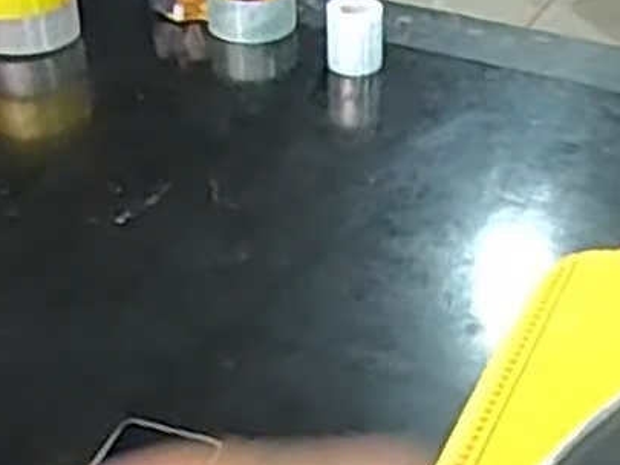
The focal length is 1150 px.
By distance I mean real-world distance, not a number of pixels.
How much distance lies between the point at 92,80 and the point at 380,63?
353mm

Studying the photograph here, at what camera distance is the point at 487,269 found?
949 millimetres

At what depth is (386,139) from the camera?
1.155 meters

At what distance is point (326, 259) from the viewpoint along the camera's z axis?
96.1 centimetres

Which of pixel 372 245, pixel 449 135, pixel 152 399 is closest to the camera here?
pixel 152 399

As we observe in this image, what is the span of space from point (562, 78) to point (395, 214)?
32.1 cm

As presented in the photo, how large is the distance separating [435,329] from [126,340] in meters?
0.240

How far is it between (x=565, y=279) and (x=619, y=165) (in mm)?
229

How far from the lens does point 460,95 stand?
1.229 metres

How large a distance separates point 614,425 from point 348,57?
604 mm

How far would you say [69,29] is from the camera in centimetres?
133.1

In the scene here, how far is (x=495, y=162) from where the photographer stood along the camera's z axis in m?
1.099

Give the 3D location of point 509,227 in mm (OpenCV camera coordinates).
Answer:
(175, -5, 1006)

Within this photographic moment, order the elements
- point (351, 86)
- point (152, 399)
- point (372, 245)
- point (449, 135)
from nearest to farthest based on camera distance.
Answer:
point (152, 399) < point (372, 245) < point (449, 135) < point (351, 86)

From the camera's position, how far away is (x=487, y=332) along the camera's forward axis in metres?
0.876

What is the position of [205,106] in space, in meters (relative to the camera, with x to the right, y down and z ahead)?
(-0.109, -0.132, 1.221)

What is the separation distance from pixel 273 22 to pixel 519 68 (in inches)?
11.39

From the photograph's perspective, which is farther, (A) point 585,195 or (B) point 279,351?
(A) point 585,195

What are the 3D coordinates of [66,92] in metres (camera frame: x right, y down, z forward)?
(-0.280, -0.161, 1.344)

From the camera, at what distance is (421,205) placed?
103.2cm

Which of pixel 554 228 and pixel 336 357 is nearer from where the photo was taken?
pixel 336 357

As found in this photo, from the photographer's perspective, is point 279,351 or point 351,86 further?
point 351,86

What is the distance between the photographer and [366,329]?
2.899 feet
